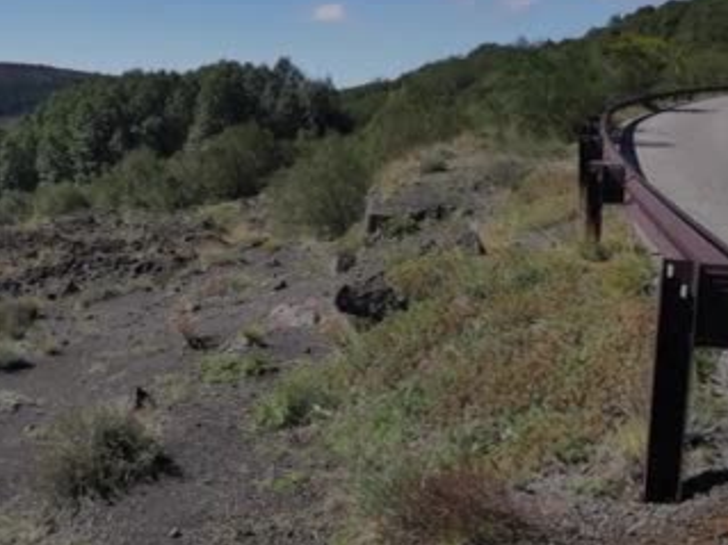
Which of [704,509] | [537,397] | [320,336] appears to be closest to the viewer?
[704,509]

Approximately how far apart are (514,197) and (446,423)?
8350 mm

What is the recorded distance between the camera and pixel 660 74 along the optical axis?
43626mm

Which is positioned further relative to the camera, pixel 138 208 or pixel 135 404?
pixel 138 208

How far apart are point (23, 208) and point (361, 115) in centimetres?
2978

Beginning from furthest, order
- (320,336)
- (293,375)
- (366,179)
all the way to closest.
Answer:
1. (366,179)
2. (320,336)
3. (293,375)

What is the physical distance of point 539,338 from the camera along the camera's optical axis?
7069 mm

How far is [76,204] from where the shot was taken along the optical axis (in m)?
53.2

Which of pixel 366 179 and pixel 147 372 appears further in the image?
pixel 366 179

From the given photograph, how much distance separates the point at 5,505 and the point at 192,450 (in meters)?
2.00

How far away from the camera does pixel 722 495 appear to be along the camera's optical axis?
14.6 ft

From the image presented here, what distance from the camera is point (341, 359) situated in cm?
917

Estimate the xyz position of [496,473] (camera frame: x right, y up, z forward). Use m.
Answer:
(0.79, -1.21, 5.46)

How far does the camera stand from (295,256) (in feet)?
70.7

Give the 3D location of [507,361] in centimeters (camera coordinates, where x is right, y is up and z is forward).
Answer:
(108, -68, 690)

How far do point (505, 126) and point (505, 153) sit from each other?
3722 millimetres

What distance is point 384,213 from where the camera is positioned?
17.2 meters

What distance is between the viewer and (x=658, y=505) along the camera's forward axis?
4574 mm

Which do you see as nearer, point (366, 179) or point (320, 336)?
point (320, 336)

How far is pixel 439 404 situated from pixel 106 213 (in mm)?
41294

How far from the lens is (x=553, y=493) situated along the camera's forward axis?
509cm

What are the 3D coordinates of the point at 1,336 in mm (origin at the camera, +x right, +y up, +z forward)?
(-7504, -1330, 17614)

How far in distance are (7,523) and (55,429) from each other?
1376 mm
